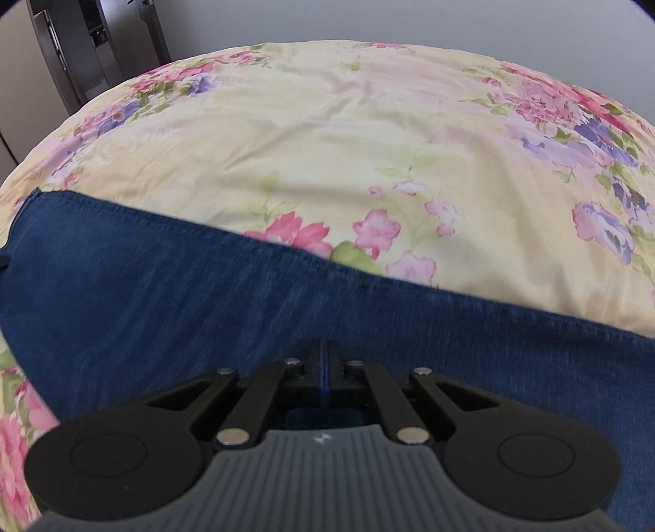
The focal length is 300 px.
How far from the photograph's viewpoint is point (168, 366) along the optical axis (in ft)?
0.527

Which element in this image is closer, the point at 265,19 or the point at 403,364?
the point at 403,364

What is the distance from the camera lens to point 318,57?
0.451 meters

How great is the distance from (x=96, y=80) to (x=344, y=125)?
4507mm

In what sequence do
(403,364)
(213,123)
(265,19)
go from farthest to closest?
(265,19)
(213,123)
(403,364)

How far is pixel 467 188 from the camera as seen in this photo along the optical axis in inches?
8.56

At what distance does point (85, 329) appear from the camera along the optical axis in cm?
18.2

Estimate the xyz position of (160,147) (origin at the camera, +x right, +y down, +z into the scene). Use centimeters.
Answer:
(-19.9, -15.5, 31.3)

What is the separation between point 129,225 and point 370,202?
0.212 meters

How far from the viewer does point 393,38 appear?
1.227 m

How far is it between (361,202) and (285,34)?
181.8cm

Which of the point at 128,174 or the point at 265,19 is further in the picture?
the point at 265,19

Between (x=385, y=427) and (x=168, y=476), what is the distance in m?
0.046

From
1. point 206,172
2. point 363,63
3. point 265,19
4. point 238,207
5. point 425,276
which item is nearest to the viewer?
point 425,276

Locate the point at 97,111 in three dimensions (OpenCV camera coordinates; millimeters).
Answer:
(-528, -382, 491)

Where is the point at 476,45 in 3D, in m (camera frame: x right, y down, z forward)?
(0.766, -1.150, 1.073)

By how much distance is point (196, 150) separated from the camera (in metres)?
0.295

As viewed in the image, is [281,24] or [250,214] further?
[281,24]

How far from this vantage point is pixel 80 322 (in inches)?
7.31

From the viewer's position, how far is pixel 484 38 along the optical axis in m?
1.021

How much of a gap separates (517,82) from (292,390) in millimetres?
537

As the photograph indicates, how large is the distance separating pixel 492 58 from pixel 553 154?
0.370 meters

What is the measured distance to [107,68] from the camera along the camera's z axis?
254.2cm
